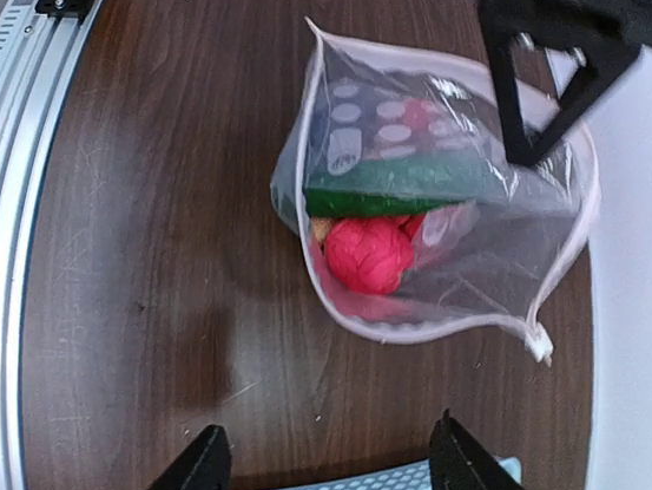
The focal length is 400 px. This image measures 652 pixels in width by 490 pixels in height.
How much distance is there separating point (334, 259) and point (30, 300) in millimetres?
269

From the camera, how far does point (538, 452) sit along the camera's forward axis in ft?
1.383

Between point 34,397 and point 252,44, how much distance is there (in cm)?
41.8

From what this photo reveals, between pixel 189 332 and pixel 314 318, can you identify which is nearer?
pixel 189 332

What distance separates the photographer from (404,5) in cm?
49.6

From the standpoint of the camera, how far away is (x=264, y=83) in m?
0.397

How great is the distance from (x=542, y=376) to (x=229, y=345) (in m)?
0.386

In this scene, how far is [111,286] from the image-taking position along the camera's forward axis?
310 millimetres

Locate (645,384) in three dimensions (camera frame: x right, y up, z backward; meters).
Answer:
(0.450, -0.202, -0.416)

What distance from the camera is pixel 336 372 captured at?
0.362 m

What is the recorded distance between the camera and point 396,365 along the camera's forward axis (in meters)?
0.382

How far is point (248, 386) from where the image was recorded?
0.333 meters

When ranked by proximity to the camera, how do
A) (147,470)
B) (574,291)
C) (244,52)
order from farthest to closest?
(574,291)
(244,52)
(147,470)

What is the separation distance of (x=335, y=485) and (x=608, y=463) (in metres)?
0.450

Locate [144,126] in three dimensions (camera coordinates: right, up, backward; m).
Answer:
(-0.175, 0.112, -0.346)

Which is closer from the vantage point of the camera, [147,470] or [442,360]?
[147,470]

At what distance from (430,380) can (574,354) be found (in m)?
0.252

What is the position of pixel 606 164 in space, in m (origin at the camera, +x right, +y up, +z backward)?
(0.447, 0.122, -0.519)

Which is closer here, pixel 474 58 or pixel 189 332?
pixel 189 332

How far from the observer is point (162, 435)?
0.981 ft

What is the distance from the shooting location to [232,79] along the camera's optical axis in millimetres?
386

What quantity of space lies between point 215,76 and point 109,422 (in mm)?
348

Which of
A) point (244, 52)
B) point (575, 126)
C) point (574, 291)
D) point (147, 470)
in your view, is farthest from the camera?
point (574, 291)
